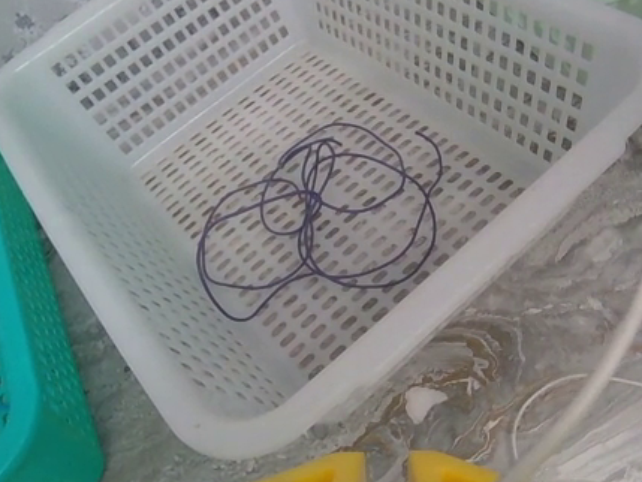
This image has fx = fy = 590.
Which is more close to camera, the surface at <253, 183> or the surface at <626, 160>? The surface at <626, 160>.
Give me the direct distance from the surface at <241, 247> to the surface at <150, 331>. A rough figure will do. ~15 centimeters.
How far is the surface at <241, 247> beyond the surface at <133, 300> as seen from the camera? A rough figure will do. ~12 centimeters.
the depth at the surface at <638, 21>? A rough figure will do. ~25 centimeters.
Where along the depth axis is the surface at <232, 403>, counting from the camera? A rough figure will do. ~24 centimeters.
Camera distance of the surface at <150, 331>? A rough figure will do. ~25 centimeters.
